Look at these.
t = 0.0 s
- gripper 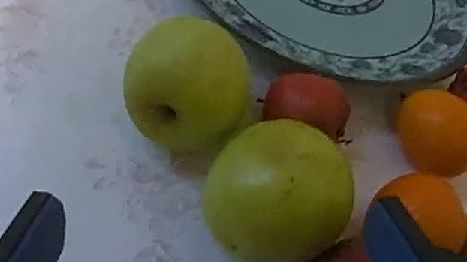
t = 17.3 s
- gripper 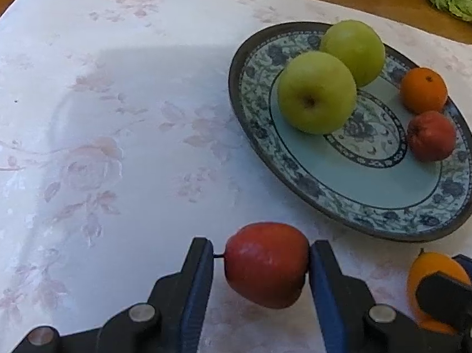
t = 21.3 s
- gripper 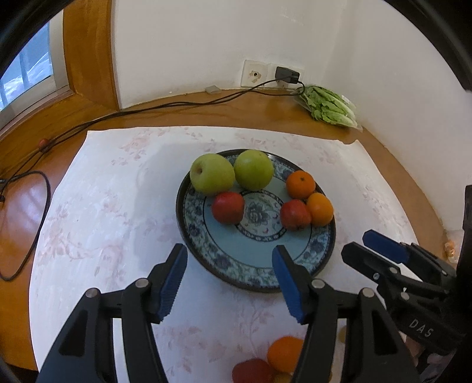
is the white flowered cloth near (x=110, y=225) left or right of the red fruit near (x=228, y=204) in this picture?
left
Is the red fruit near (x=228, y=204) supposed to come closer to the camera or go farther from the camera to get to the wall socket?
farther
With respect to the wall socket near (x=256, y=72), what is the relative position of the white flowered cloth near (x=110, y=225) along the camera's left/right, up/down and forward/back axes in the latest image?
left 20.4 centimeters, then down 39.9 centimeters, then back 26.2 centimeters
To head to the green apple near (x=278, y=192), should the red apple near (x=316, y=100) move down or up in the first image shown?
down
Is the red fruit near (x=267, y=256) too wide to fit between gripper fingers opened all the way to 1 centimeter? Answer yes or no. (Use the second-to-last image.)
yes
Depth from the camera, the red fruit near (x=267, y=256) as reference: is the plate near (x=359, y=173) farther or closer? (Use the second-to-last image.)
farther
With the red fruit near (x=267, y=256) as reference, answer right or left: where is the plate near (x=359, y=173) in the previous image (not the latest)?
right
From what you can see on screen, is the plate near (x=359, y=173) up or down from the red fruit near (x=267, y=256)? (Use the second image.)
up
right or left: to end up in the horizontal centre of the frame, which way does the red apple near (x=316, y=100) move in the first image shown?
left
